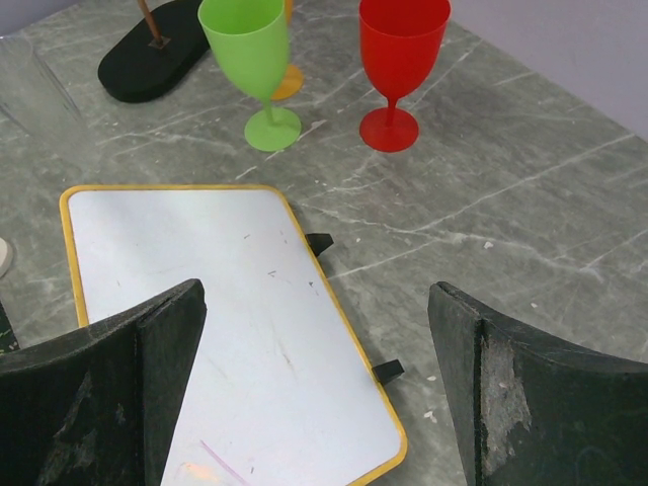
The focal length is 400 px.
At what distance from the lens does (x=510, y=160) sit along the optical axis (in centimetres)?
48.0

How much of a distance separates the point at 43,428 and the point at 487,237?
43.2cm

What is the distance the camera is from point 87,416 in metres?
0.074

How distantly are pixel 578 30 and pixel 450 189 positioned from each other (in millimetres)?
249

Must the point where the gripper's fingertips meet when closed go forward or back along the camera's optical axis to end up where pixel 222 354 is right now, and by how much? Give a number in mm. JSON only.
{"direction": "forward", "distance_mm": 149}

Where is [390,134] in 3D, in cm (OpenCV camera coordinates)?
(7.4, -13.4, 50.4)

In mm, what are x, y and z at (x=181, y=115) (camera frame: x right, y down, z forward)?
(-206, -171, 544)

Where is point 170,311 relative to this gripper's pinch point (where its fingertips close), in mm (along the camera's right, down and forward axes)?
(-43, 4, -36)

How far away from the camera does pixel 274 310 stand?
1.135 ft

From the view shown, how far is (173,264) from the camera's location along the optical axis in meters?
0.328

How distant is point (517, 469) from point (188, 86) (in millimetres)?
608

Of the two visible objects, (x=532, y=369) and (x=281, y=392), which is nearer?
(x=532, y=369)

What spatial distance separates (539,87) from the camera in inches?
20.96

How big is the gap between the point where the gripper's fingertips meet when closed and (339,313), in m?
0.233

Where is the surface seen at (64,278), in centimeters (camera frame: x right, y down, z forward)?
(-29.9, 4.3, 44.1)

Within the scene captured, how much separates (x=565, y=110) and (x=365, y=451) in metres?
0.479

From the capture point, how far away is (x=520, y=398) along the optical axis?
0.266 ft

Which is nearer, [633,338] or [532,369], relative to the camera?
[532,369]

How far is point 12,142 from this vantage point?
1.772ft

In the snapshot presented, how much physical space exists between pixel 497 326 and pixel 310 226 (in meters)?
0.364

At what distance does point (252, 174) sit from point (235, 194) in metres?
0.086

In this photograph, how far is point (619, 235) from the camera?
42.8cm

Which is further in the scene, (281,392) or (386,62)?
(386,62)

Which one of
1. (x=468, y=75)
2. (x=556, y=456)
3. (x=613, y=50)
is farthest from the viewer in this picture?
(x=468, y=75)

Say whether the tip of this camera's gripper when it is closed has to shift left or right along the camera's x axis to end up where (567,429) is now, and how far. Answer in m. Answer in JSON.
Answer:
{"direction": "right", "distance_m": 0.043}

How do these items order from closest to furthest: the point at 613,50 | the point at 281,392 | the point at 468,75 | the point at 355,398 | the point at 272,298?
the point at 281,392
the point at 355,398
the point at 272,298
the point at 613,50
the point at 468,75

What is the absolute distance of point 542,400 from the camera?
73 millimetres
